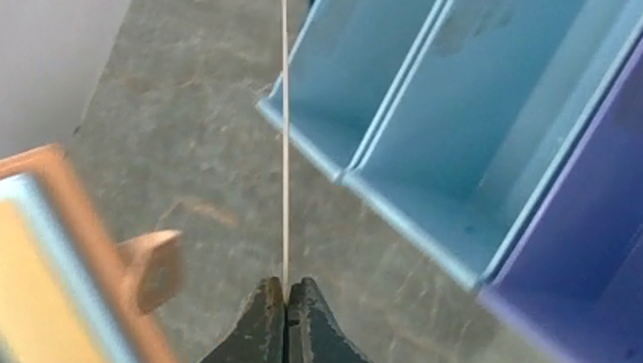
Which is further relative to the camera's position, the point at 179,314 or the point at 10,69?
the point at 10,69

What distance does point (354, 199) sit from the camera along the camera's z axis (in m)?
0.373

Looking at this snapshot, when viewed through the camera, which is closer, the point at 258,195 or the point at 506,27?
the point at 506,27

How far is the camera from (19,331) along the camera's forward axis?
9.23 inches

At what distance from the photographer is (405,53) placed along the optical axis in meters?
0.342

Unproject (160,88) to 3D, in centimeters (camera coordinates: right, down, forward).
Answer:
(-13.1, -7.5, 56.0)

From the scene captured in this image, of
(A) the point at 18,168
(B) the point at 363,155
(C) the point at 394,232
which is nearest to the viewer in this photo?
(A) the point at 18,168

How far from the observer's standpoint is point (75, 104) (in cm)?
73.4

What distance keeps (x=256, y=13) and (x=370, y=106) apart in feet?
0.544

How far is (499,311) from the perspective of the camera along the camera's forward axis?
20.6 centimetres

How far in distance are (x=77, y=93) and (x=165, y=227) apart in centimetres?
28.8

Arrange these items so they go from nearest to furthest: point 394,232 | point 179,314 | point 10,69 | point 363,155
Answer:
point 363,155 → point 394,232 → point 179,314 → point 10,69

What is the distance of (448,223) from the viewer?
261mm

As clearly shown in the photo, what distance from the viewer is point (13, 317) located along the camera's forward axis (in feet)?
0.762

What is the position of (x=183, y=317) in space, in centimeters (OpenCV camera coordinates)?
(-9.6, 9.4, 47.0)

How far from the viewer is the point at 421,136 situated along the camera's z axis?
10.84 inches

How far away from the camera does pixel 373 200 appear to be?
252 millimetres

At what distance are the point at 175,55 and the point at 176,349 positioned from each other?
0.232 m

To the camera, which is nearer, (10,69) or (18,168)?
(18,168)

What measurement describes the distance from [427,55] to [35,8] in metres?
0.530

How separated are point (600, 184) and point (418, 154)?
0.257ft

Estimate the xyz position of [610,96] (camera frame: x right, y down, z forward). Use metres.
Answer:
(0.082, -0.024, 0.200)

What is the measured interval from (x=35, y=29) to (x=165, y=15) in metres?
0.178
